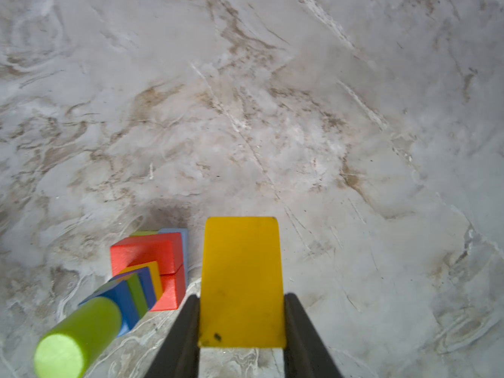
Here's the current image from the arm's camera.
Question: Tell me the width of the yellow block at (241, 295) in the real world. Answer in cm.
Answer: 2.8

